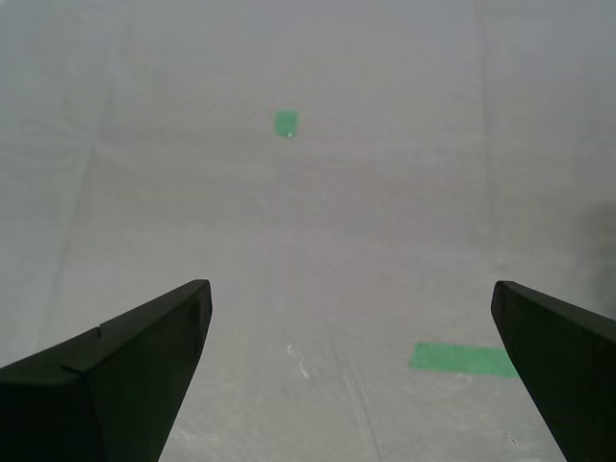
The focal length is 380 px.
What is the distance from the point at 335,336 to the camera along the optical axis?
0.276 metres

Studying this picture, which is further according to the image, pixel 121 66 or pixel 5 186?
pixel 121 66

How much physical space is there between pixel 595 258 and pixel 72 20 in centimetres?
52.7

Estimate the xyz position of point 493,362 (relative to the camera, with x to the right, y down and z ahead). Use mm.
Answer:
(126, 91, 267)

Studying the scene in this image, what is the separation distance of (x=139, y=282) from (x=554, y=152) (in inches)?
14.01

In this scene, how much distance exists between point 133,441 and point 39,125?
1.228 ft

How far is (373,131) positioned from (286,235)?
4.68 inches

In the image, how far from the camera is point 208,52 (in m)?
0.359

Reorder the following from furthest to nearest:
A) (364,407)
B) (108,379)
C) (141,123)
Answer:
(141,123)
(364,407)
(108,379)

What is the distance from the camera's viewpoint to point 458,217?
299 mm

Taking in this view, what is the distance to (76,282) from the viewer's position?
0.295 m

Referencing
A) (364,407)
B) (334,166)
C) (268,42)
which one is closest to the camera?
(364,407)

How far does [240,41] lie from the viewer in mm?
361

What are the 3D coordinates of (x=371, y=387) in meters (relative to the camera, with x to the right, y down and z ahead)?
(0.039, 0.108, 0.265)

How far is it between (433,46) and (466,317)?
24.8cm

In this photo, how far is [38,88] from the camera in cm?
35.4

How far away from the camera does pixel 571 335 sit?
0.077 meters

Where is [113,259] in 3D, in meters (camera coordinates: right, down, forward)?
(-0.163, 0.020, 0.300)

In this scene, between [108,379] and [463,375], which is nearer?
[108,379]

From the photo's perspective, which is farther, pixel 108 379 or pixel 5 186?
pixel 5 186

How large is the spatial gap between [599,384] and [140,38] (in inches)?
17.17

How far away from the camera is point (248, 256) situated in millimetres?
296

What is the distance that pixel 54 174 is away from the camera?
32.5 centimetres
